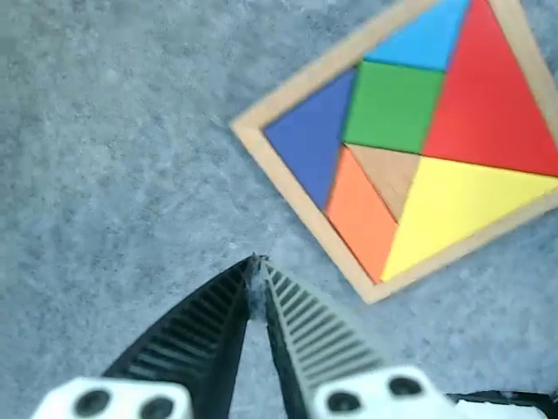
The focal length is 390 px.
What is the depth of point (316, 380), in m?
0.08
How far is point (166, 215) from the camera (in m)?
0.20
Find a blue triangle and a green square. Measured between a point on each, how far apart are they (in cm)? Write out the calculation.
Blue triangle: pixel (305, 135), depth ≈ 17.4 cm
Green square: pixel (394, 96), depth ≈ 16.3 cm
Difference across the image ≈ 3.9 cm
Depth difference = 17.4 − 16.3 = 1.1 cm
Total distance = √(difference across the image² + depth difference²) = √(3.9² + 1.1²) = 4.1 cm
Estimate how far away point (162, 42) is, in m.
0.17
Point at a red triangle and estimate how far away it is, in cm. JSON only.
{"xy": [489, 122], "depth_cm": 16.6}
